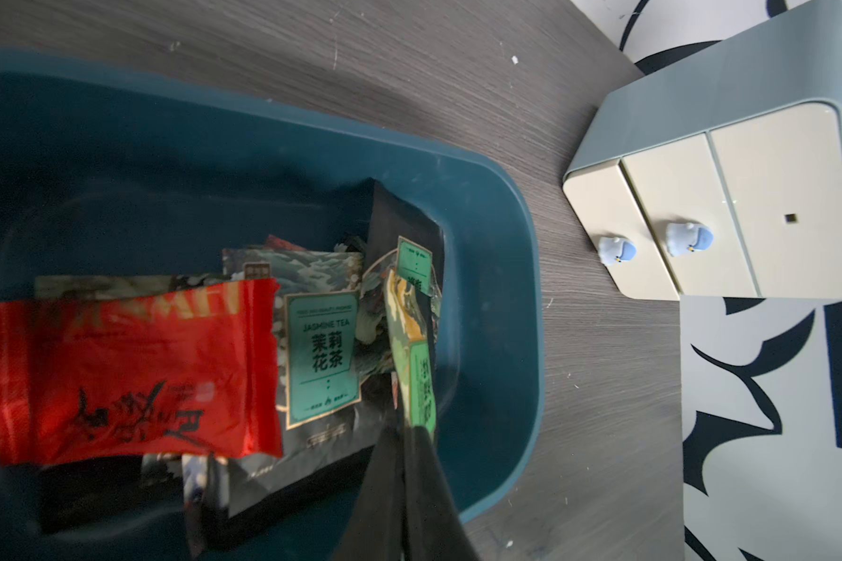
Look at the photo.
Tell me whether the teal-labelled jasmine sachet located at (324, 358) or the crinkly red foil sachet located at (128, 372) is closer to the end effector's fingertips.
That would be the teal-labelled jasmine sachet.
